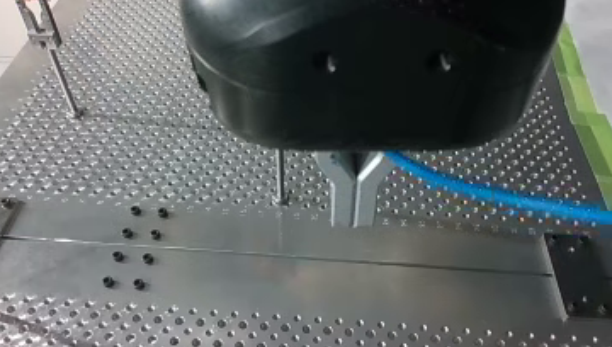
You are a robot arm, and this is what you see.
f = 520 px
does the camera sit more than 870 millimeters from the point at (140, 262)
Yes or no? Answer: no
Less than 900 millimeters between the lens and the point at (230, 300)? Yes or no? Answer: yes
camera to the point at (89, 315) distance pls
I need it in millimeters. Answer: The camera is 490 millimeters from the point at (89, 315).
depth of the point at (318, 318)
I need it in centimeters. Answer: It's roughly 49.4 centimeters from the lens.
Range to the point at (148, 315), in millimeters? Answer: It's 491 millimeters away.
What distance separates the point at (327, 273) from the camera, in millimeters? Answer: It's about 527 millimeters away.
